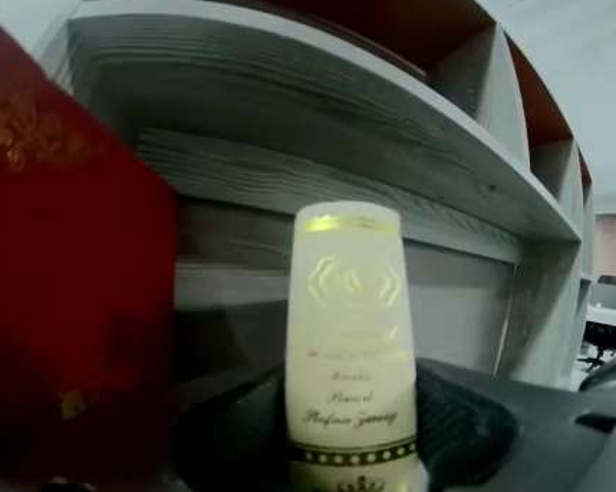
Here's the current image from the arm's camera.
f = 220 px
For the point at [392, 121] and the point at [414, 277], whose distance to the camera is larger? The point at [414, 277]
For the point at [333, 388] and the point at [445, 250], whose distance to the camera is larger? The point at [445, 250]
For the point at [395, 62] and the point at [498, 244], whose distance to the camera is larger? The point at [498, 244]
Range to the point at [480, 217] (centimeters)? Roughly 24.0 cm
